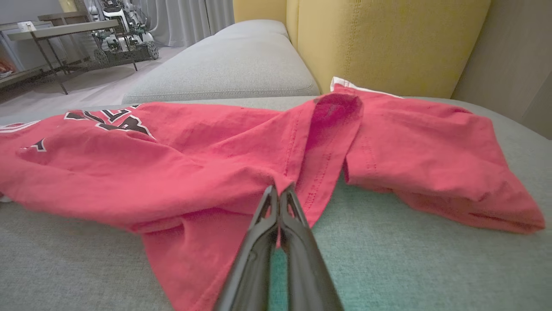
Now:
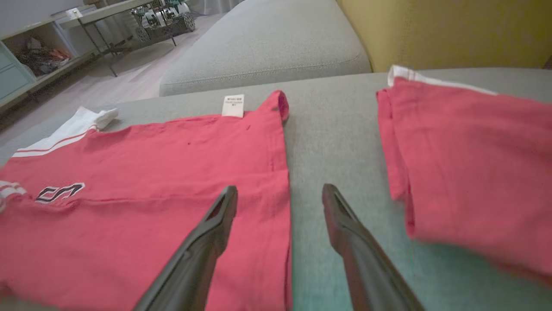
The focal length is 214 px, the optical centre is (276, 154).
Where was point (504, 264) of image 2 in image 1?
[416, 206]
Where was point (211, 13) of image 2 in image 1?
[176, 45]
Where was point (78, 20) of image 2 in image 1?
[31, 34]
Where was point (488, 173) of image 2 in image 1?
[396, 138]
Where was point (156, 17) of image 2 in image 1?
[118, 42]
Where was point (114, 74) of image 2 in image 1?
[65, 92]
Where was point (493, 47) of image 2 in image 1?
[411, 82]
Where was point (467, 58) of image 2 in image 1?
[393, 90]
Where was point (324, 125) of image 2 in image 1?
hidden
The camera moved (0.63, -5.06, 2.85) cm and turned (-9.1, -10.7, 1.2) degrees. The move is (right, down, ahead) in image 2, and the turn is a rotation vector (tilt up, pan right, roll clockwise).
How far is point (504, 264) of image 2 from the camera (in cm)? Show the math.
Same point in image 1: (416, 206)
Lens distortion: too large to triangulate
Estimated depth ≈ 11.6 cm
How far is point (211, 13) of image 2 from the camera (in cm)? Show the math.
Same point in image 1: (176, 45)
Lens distortion: small
Without the rotation = (176, 45) rotated by (9.1, 10.7, -1.2) degrees = (212, 10)
Disparity in y = 10 − 13 = -3 px, too small to triangulate
Estimated depth ≈ 318.5 cm
